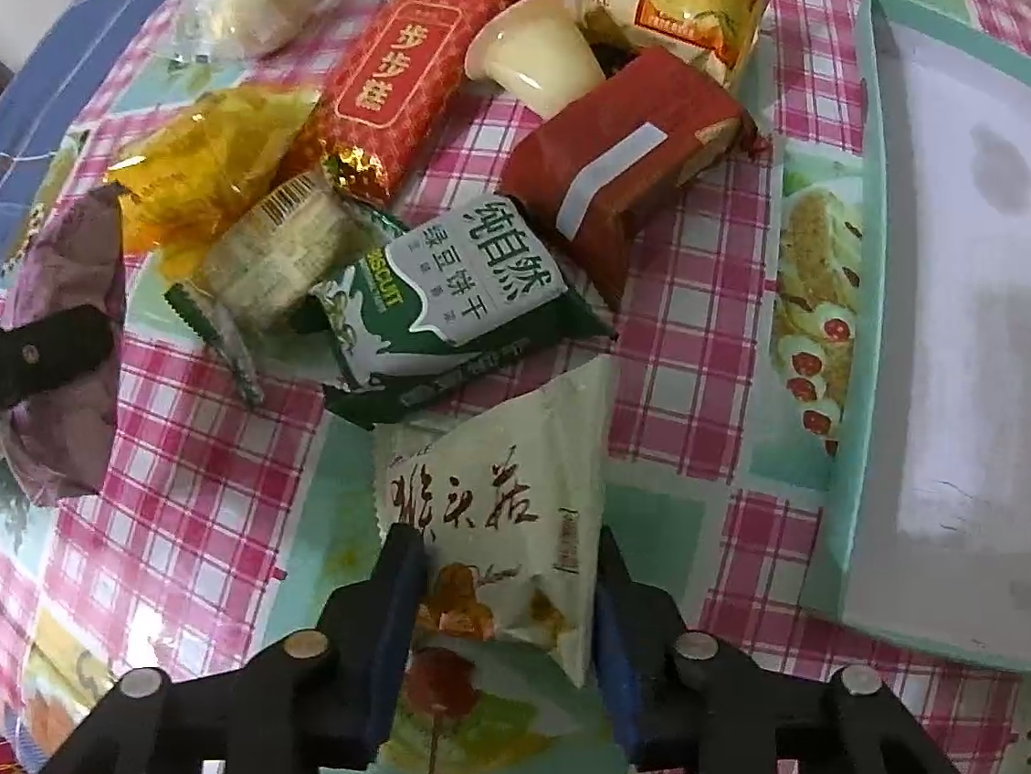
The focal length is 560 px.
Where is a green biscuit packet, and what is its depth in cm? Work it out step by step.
Position in the image: (446, 304)
Edges: (335, 351), (554, 262)
Span in pixels = √((554 − 335)² + (351 − 262)²) = 236 px
Real span ≈ 6.3 cm
Depth = focal length × real span ÷ span in pixels = 560 × 6.3 ÷ 236 = 14.9 cm
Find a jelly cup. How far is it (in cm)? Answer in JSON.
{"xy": [530, 49], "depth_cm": 16.2}
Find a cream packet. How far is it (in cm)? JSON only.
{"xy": [510, 524], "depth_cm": 10.3}
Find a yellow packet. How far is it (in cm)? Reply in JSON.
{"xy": [208, 168], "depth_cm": 17.4}
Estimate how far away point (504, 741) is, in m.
0.129
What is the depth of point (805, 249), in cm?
15.5
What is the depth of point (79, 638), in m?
0.165
